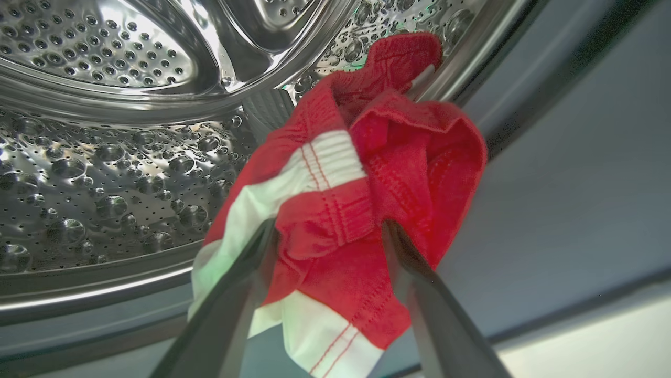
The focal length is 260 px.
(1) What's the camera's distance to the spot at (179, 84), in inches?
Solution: Maybe 12.3 inches.
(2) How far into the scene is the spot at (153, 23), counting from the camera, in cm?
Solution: Close to 25.4 centimeters.
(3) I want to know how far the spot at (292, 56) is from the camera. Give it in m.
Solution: The camera is 0.332 meters from the spot at (292, 56).
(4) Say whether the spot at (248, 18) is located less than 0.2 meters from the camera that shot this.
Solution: no
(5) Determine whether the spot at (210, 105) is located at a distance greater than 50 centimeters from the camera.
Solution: no
